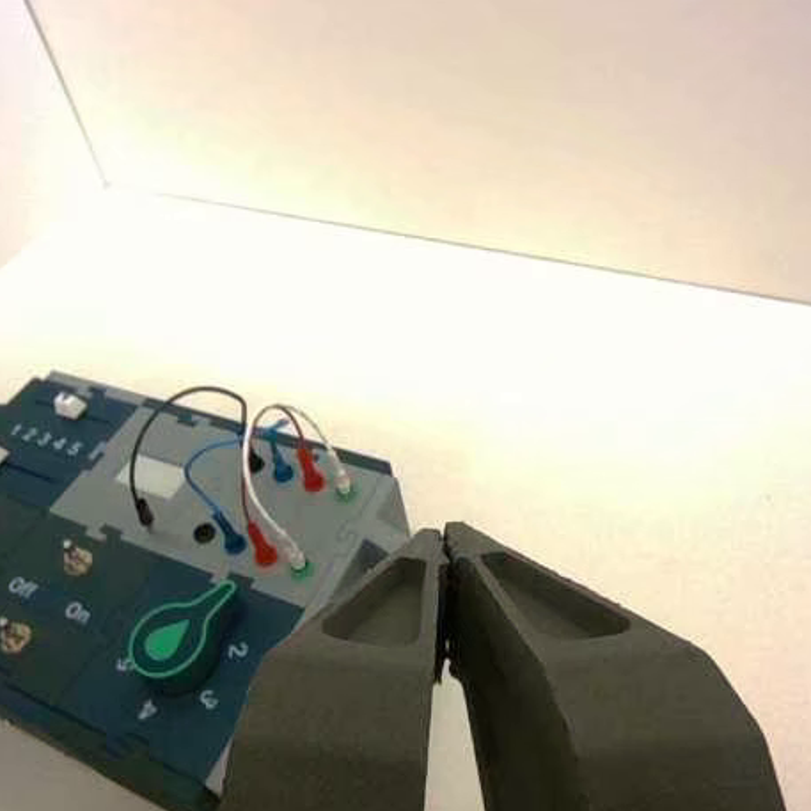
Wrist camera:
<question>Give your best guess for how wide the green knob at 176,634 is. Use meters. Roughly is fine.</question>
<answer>roughly 0.05 meters</answer>
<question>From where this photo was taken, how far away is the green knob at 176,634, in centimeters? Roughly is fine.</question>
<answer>roughly 38 centimeters</answer>
